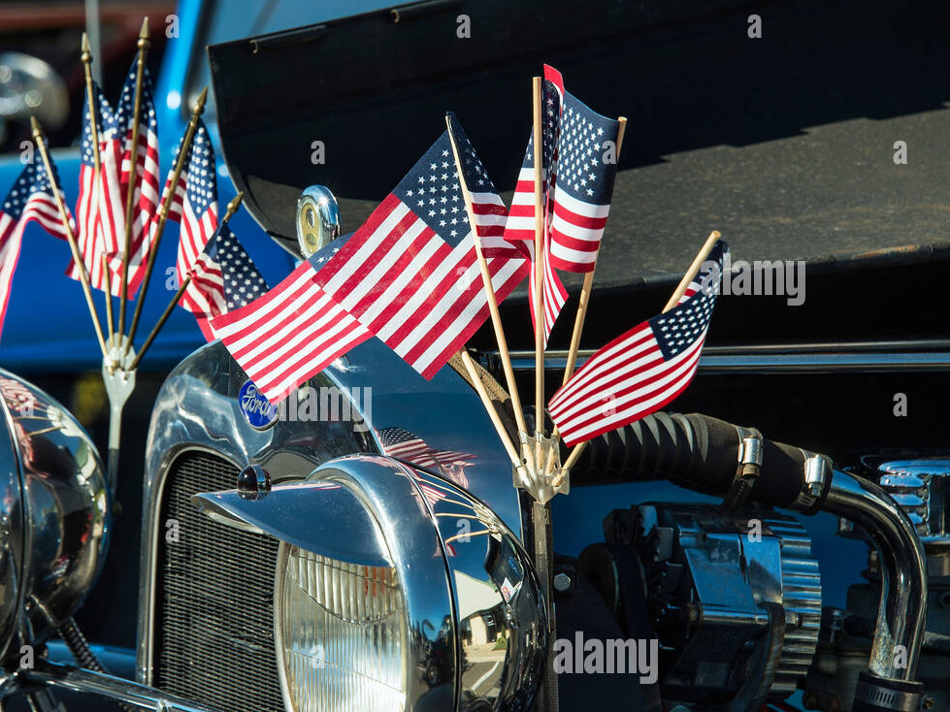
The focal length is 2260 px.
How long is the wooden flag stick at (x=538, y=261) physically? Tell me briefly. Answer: It comes to about 0.8 feet.
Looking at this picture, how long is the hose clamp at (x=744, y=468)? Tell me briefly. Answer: Maybe 0.2 feet.
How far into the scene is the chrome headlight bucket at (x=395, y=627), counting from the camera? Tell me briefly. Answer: Approximately 4.7 feet.
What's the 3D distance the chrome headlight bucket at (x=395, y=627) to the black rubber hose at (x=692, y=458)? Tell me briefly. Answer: Somewhere around 0.8 feet.
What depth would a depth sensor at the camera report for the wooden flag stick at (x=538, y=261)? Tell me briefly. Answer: That's 4.8 feet.
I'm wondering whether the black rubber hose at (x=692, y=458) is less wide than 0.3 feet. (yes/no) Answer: Yes.
